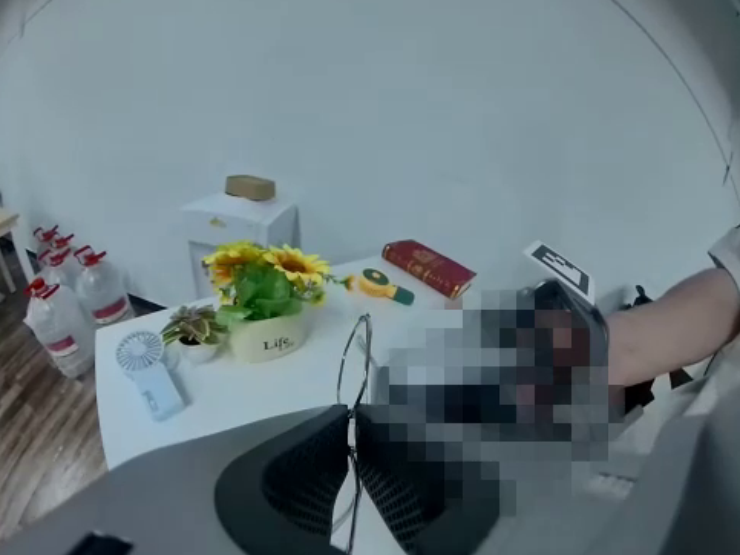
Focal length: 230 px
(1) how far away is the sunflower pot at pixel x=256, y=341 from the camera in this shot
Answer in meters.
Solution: 0.312
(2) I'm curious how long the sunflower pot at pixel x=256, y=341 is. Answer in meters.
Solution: 0.114
